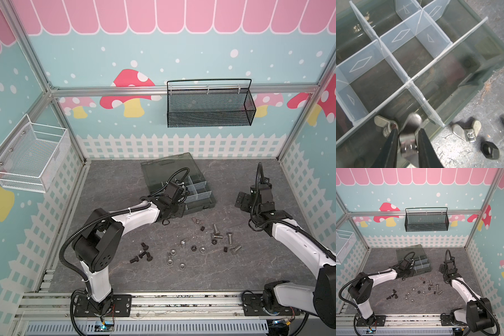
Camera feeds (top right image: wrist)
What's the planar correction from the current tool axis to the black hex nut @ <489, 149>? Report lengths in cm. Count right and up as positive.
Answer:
12.8, -6.6
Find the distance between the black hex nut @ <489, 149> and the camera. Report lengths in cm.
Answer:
14.4
